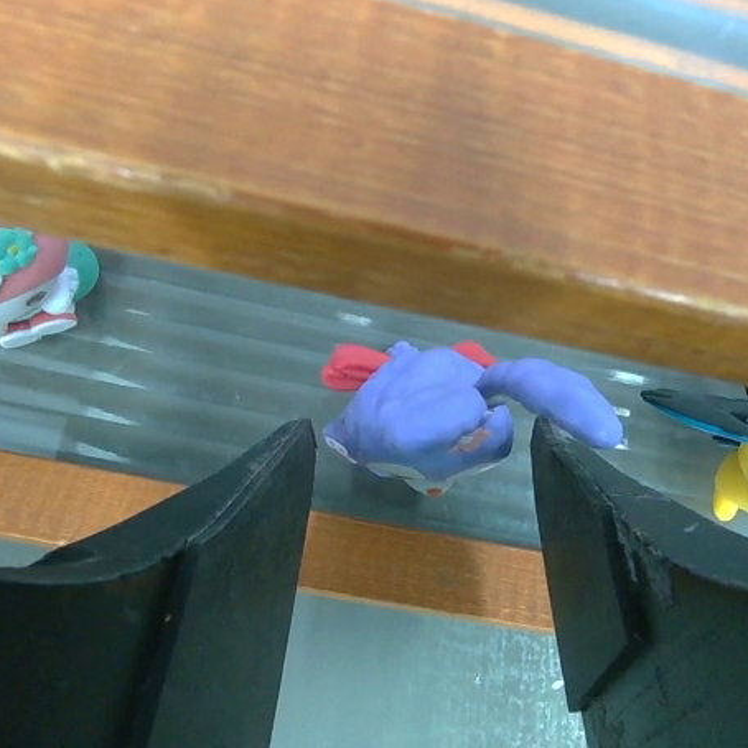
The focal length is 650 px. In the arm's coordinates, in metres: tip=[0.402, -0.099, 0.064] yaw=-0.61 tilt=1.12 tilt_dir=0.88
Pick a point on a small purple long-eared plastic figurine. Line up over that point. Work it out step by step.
Small purple long-eared plastic figurine: at (427, 419)
Spot straight below the gripper: (419, 436)
Error right in the image ≈ -0.003 m
Error up in the image ≈ 0.000 m
Image right, in the arm's axes = (cos(yaw), sin(yaw)) = (cos(-0.61), sin(-0.61)) = (0.820, -0.573)
Image up, in the arm's axes = (-sin(yaw), cos(yaw)) = (0.573, 0.820)
Move = error right × image right + error up × image up = -0.003 × (0.820, -0.573) + 0.000 × (0.573, 0.820) = (-0.002, 0.002) m
New position = tip + move = (0.402, -0.099) + (-0.002, 0.002) = (0.400, -0.097) m
Distance to move = √((-0.002)² + 0.002²) = 0.003 m
Lined up already (within 0.02 m)? 0.003 < 0.02, so yes
